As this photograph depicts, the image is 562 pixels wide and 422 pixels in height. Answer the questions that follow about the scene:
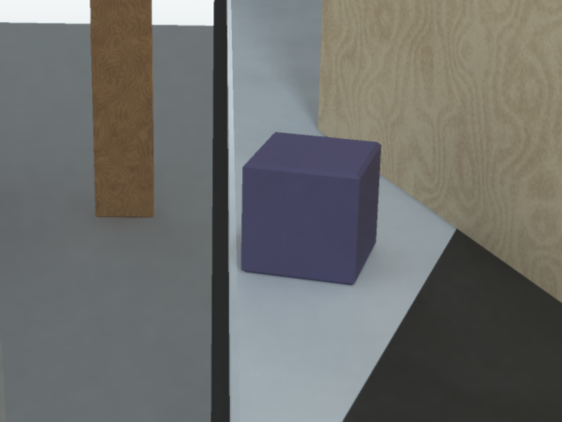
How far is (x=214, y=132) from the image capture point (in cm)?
100.1

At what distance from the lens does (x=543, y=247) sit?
15.22 inches

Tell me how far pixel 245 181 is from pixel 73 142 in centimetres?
314.2

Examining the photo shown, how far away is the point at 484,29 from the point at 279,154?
0.077 metres

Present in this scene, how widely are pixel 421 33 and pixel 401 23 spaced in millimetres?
16

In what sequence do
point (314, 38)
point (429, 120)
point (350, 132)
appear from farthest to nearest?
1. point (314, 38)
2. point (350, 132)
3. point (429, 120)

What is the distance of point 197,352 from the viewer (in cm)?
231.3

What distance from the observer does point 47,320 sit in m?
2.425

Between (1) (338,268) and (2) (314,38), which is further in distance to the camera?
(2) (314,38)

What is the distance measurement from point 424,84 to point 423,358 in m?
0.133

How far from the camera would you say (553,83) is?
372 millimetres

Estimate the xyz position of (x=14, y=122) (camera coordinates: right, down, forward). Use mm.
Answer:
(-755, -250, 3639)

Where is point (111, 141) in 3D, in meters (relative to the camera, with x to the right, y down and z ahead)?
(-0.379, -0.157, 2.882)

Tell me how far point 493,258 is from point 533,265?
2.1cm

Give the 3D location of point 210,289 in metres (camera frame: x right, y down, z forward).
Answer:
(-0.142, 0.158, 2.578)

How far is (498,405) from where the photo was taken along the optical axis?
0.320 metres

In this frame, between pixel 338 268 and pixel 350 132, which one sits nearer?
pixel 338 268

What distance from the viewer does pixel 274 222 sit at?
388 mm

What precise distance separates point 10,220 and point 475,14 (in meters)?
2.597

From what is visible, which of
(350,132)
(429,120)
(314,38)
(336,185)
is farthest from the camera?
(314,38)

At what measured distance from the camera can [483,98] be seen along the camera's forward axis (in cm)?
41.0

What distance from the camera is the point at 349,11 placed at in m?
0.499
